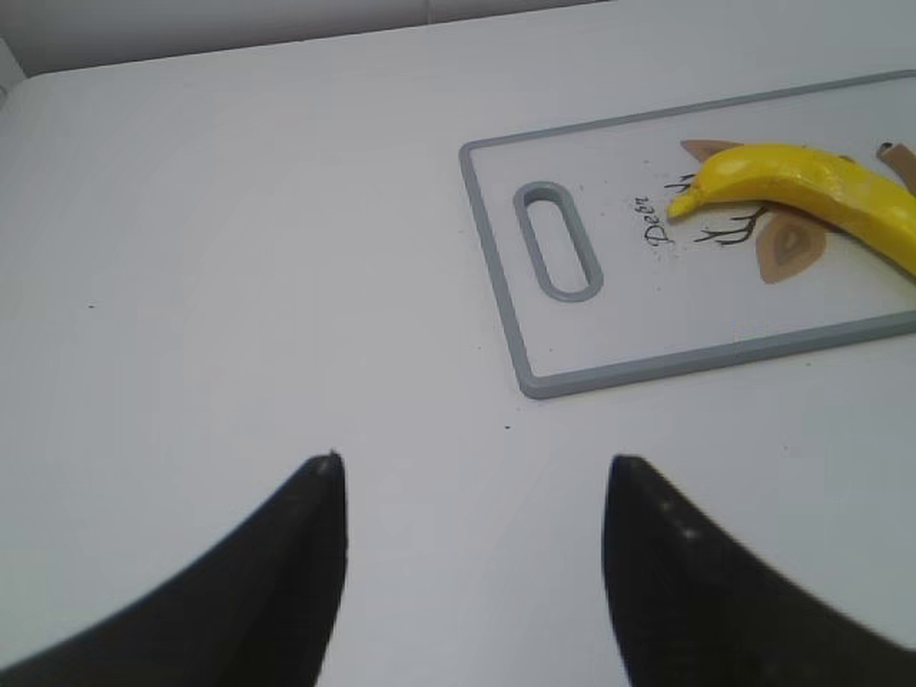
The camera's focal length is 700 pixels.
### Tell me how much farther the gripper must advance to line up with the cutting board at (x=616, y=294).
~30.4 cm

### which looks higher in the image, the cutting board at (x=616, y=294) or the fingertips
the cutting board at (x=616, y=294)

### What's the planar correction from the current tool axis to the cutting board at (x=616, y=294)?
9.0 cm to the right, 6.0 cm down

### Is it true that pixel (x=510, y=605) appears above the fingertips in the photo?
no

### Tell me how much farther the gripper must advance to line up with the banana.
~33.1 cm

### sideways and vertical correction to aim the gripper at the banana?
21.6 cm to the right, 0.0 cm up

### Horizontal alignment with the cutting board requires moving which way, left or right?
right

